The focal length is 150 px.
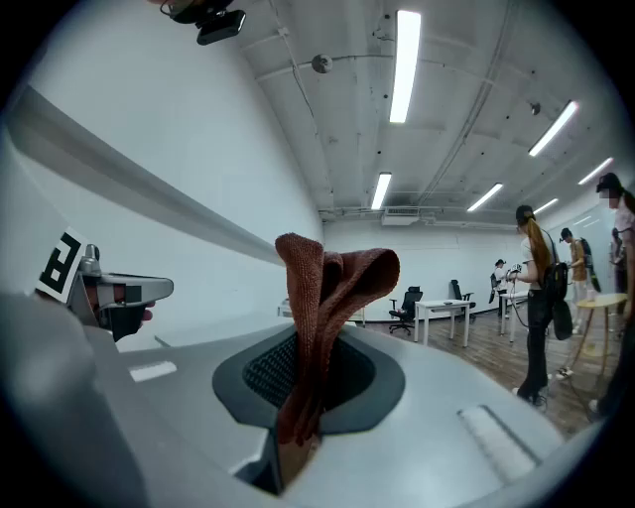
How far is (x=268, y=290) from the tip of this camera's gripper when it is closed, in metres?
1.72

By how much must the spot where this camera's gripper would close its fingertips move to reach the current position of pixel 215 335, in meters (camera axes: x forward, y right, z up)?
(0.558, -0.548, -0.421)

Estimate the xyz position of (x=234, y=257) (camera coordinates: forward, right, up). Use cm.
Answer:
(117.5, -69.6, -6.6)

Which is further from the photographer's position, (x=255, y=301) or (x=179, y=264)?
(x=255, y=301)

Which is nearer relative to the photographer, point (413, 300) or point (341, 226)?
point (413, 300)

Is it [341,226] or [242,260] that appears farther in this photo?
[341,226]

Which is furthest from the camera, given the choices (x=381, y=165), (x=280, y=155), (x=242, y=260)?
(x=381, y=165)

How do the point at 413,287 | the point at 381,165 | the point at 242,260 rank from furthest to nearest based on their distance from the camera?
the point at 413,287 > the point at 381,165 > the point at 242,260

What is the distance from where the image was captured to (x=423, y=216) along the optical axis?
3.41 meters

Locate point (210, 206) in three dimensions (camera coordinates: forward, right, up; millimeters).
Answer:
(783, -645, 261)

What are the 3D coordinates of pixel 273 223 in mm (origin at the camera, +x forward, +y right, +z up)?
(1565, -469, 280)

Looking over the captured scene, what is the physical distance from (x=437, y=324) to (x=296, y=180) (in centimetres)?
446.6

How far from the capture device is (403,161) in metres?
2.30

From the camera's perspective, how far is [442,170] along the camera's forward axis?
222.8 cm

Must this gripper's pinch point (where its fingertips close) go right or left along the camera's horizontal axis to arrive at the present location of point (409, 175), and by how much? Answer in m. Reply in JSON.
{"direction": "right", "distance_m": 1.909}

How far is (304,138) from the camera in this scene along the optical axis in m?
1.95

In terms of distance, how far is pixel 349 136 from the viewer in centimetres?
195.2

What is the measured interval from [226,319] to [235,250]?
57.1 centimetres

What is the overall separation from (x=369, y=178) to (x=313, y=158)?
4.175ft

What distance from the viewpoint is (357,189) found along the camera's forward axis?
10.493 feet

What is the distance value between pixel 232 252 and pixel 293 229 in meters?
1.07

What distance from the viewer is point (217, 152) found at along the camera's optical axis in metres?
0.79

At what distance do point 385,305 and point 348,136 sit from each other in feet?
12.40

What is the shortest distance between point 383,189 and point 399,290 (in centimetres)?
261.6

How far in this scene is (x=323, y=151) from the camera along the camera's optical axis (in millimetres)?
2256

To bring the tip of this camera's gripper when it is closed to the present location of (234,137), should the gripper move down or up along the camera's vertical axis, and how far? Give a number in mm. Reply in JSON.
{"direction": "up", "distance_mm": 934}

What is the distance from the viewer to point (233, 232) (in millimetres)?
1172
